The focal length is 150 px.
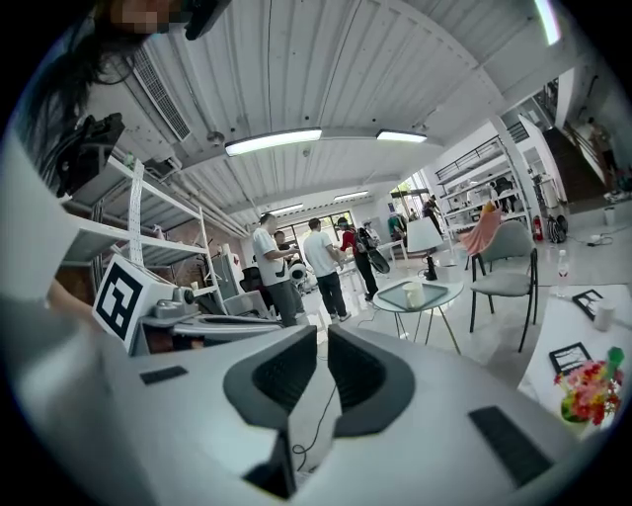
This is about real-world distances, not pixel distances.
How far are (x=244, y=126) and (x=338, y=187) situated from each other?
9.382 feet

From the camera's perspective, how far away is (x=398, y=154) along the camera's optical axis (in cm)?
309.5

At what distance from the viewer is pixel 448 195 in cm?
270.5

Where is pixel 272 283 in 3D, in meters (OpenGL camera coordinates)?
(-0.543, -0.349, -1.636)

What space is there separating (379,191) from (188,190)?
16.640ft

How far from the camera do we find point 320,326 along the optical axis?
207.2 cm

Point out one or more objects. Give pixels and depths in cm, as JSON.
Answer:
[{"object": "white cup", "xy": [414, 294], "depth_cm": 51.9}]

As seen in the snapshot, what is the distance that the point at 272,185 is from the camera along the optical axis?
3175mm

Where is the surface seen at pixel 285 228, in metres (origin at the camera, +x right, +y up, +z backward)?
(-1.037, 0.725, -4.461)

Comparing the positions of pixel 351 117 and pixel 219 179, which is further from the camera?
pixel 219 179

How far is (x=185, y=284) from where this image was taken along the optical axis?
1.715m

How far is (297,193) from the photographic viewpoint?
372.1 centimetres

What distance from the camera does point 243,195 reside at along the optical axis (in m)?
3.146

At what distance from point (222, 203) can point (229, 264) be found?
1.819 m

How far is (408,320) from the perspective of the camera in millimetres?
1539

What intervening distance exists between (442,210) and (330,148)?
10.206 feet

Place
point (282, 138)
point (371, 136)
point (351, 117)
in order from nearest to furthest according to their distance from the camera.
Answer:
point (282, 138) → point (351, 117) → point (371, 136)

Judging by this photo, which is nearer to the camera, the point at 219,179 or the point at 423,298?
the point at 423,298
